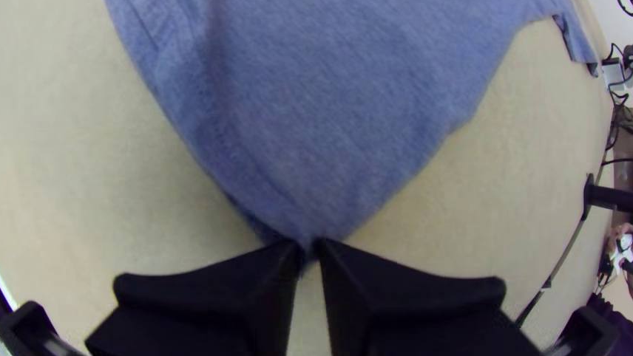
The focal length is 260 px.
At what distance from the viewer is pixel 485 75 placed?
13.5 cm

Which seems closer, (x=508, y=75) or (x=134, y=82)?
(x=134, y=82)

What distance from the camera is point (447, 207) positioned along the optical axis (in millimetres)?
136

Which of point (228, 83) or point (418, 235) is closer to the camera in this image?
point (228, 83)

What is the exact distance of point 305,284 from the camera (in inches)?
4.85

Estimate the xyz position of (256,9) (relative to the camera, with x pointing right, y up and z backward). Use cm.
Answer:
(-2.9, 8.4, -10.4)

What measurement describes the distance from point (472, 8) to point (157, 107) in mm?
213

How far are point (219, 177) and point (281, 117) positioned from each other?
40 millimetres

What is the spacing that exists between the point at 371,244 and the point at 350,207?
0.023 m

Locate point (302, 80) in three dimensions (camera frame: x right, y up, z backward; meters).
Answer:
(-0.007, 0.047, -0.116)

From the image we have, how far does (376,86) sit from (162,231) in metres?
0.130

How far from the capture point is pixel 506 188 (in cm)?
14.7

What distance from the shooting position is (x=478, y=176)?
0.456 feet

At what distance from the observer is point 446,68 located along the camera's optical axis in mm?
129

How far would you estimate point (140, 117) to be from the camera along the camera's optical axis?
99mm

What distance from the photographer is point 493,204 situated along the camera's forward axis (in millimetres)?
145

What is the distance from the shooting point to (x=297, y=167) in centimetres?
11.9

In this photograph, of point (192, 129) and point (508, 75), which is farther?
point (508, 75)

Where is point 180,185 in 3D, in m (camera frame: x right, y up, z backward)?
(-0.063, -0.003, -0.107)

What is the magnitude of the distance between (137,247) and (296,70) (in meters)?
0.121

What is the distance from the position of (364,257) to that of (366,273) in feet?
0.051
